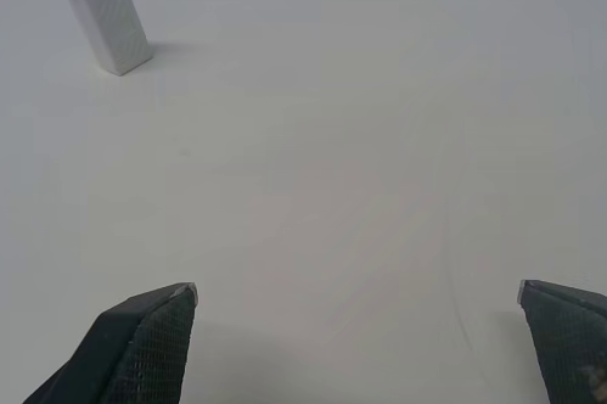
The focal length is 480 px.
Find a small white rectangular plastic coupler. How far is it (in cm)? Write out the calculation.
Location: (100, 0)
Edge pixels: (85, 34), (135, 11)
Apparent size = √((135 − 85)² + (34 − 11)²) = 55 px
Physical size ≈ 2.2 cm
Distance from the camera = focal length × physical size ÷ apparent size = 480 × 2.2 ÷ 55 = 19.2 cm
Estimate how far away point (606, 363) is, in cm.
7.1
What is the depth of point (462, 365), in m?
0.11
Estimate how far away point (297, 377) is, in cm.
10.9
